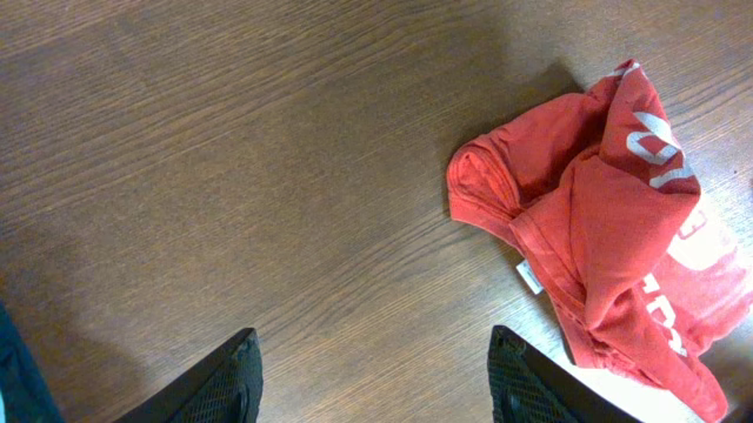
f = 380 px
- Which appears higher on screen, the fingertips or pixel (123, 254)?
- pixel (123, 254)
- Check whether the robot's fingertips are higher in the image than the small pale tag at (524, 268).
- no
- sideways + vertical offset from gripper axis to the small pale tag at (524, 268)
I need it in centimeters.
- 12.8 centimeters right, 11.9 centimeters down
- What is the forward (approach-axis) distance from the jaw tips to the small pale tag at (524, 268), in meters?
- 0.207 meters
